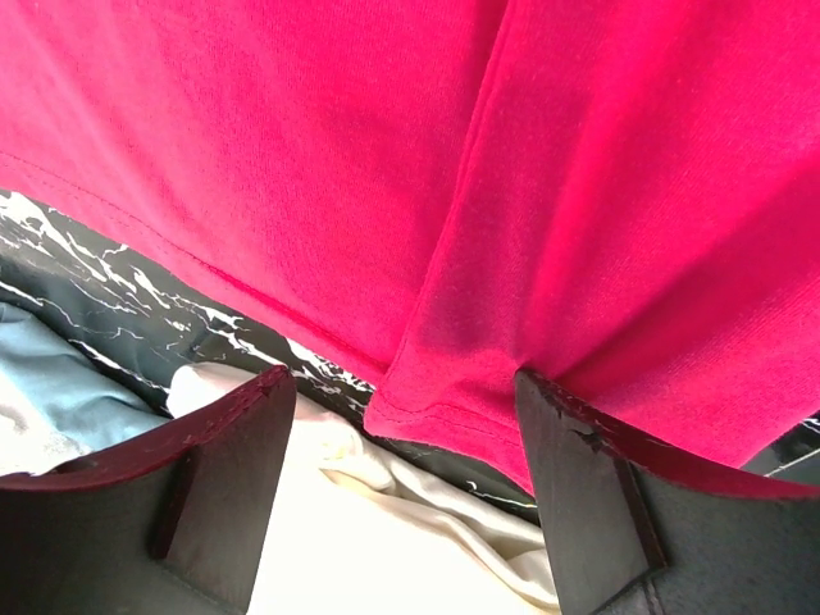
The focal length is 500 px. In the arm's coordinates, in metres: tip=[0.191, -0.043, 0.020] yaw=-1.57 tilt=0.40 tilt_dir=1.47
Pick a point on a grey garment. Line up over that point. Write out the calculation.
Grey garment: at (83, 404)
Going straight down, the gripper lands at: (411, 365)
Error right in the picture ≈ -0.228 m
Error up in the picture ≈ -0.158 m
Picture right, in the arm's axes = (cos(yaw), sin(yaw)) = (cos(-1.57), sin(-1.57)) = (0.001, -1.000)
Picture up, in the arm's axes = (-sin(yaw), cos(yaw)) = (1.000, 0.001)
Move = error right × picture right + error up × picture up = -0.228 × (0.001, -1.000) + (-0.158) × (1.000, 0.001) = (-0.158, 0.228) m
Goal = tip + move = (0.191, -0.043) + (-0.158, 0.228) = (0.033, 0.185) m
Distance to move = √((-0.158)² + 0.228²) = 0.277 m
Lined up before the move (within 0.02 m)? 0.277 ≥ 0.02, so no
